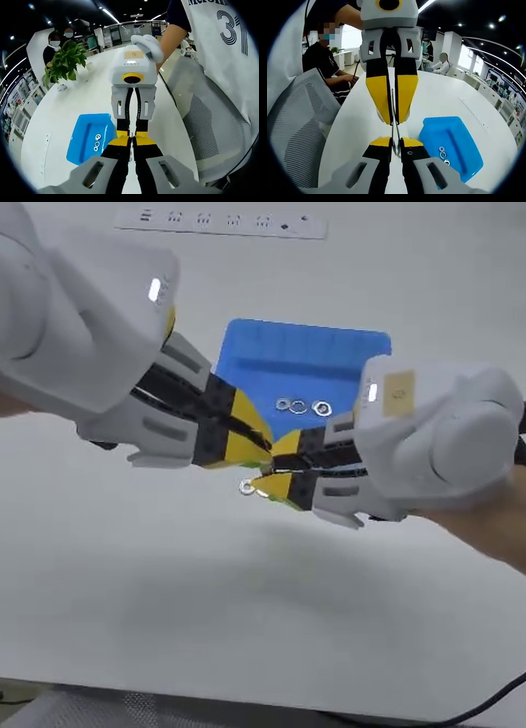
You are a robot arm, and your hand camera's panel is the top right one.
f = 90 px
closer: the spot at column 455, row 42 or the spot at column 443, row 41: the spot at column 455, row 42
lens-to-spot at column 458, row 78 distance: 266 cm
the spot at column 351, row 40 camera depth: 322 cm
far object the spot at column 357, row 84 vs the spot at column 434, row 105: the spot at column 357, row 84
